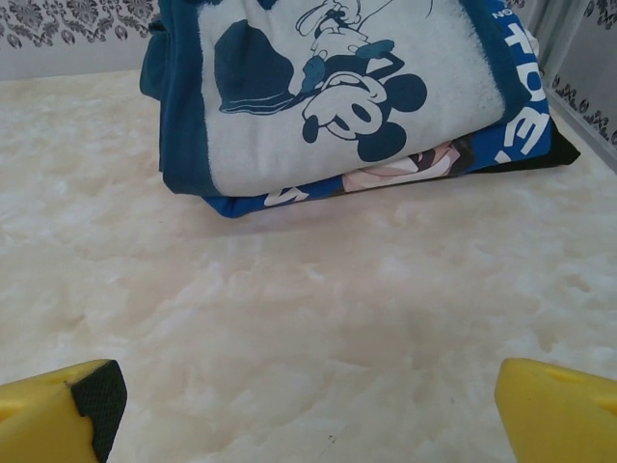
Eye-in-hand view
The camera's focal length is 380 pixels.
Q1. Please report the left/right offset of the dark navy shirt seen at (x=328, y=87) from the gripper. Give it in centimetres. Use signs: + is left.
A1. -1.2

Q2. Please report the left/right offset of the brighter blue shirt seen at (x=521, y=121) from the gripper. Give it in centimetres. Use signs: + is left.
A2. -14.4

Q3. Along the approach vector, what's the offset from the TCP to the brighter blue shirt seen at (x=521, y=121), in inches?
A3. 7.7

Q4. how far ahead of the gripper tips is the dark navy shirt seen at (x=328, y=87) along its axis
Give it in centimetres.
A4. 17.1

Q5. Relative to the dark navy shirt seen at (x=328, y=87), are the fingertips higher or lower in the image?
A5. lower

